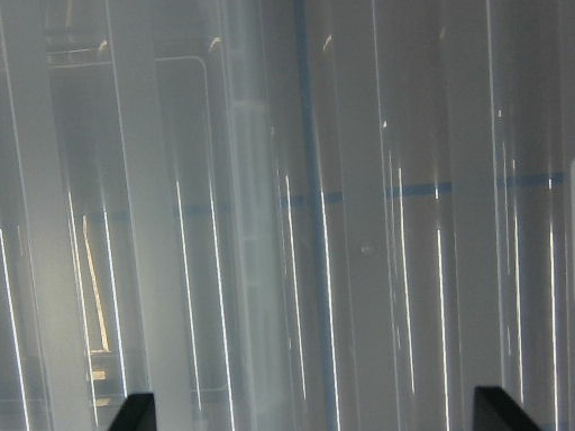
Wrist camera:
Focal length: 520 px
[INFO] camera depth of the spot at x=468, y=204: 478 millimeters
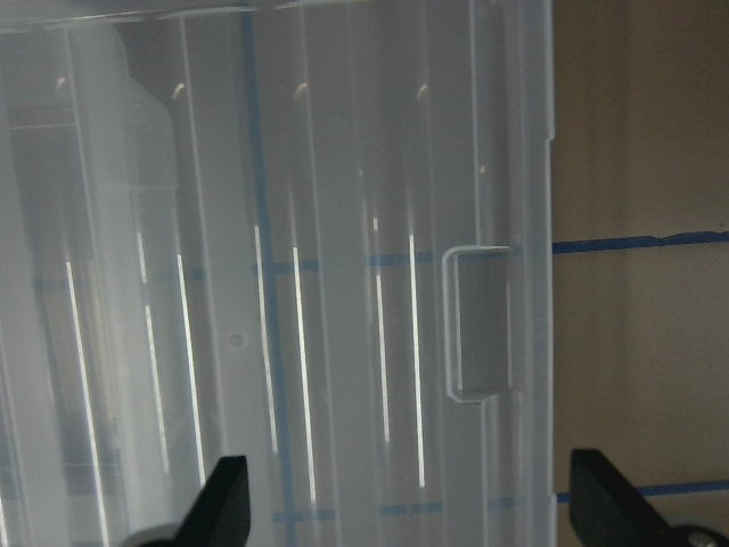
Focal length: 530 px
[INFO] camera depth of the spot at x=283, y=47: 439 millimeters
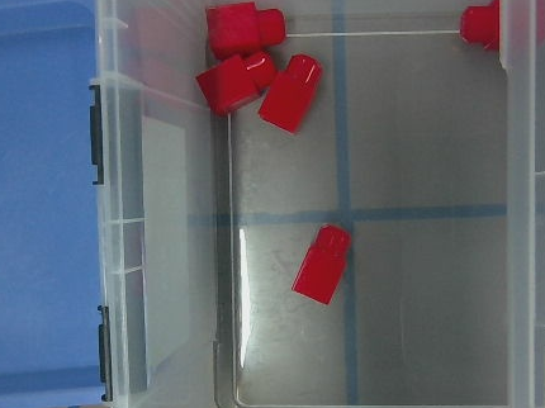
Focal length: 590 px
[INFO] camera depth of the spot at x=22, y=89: 499 millimeters
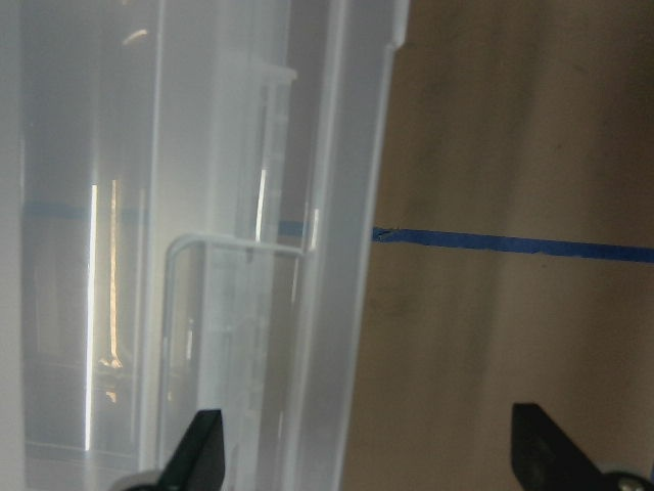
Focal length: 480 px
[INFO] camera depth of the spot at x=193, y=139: 298 millimeters
